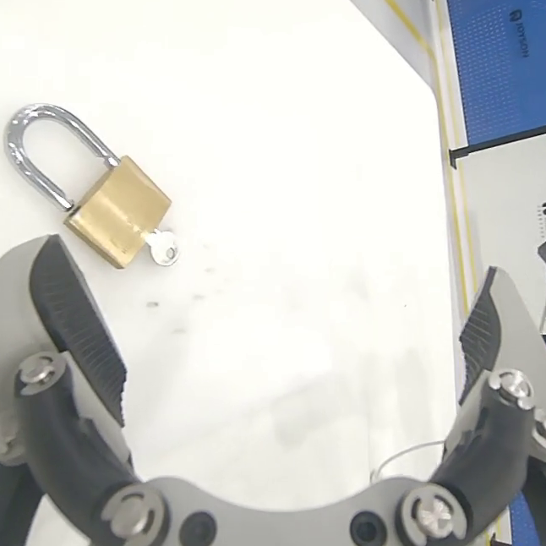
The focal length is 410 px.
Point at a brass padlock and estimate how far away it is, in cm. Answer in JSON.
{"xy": [118, 215], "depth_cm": 19.4}
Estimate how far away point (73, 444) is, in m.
0.062
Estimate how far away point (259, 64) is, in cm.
30.2
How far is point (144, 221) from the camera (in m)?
0.205
